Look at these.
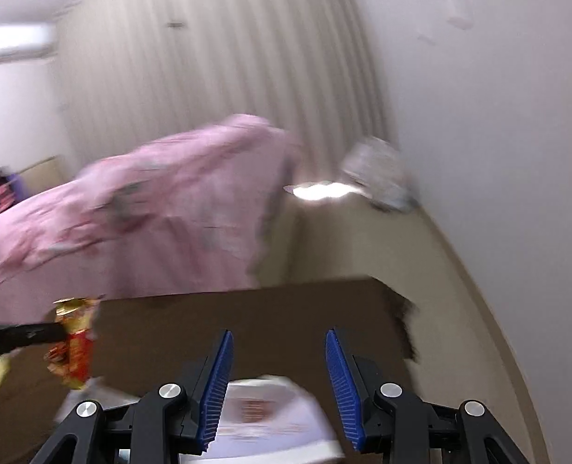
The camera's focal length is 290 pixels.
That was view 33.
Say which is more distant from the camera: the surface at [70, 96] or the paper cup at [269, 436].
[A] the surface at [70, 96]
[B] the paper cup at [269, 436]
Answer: A
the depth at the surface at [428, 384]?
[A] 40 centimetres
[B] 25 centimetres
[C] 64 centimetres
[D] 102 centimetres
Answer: C
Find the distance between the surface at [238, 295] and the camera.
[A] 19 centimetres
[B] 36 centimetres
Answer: B
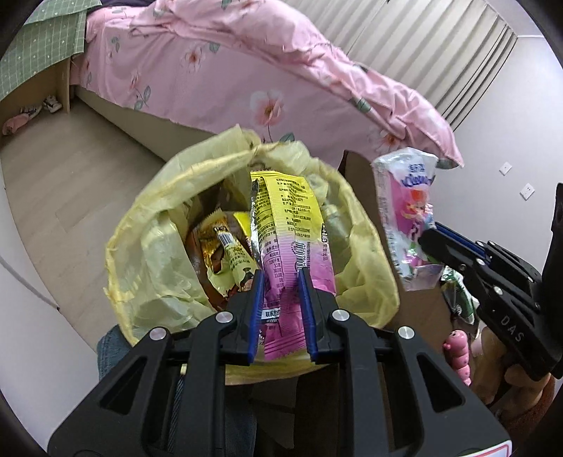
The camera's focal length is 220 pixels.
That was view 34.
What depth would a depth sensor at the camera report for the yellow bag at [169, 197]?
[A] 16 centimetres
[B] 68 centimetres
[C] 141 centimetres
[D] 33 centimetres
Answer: A
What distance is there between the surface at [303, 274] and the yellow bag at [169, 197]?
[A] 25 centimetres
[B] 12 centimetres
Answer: B
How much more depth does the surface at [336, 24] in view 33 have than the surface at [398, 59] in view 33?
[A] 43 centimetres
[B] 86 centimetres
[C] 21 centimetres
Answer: A
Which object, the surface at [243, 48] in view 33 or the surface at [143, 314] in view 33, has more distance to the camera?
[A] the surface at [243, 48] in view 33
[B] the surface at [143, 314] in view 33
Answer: A
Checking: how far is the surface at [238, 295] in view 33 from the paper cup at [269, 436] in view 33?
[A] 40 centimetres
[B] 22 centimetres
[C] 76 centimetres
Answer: B
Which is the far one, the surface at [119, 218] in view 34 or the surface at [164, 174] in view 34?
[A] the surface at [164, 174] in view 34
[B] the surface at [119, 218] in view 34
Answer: B
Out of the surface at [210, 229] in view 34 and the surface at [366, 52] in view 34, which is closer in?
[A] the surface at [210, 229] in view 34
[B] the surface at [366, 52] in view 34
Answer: A
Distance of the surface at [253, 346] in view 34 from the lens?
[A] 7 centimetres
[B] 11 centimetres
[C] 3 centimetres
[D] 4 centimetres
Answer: A
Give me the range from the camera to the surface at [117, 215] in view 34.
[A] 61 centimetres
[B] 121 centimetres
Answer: A
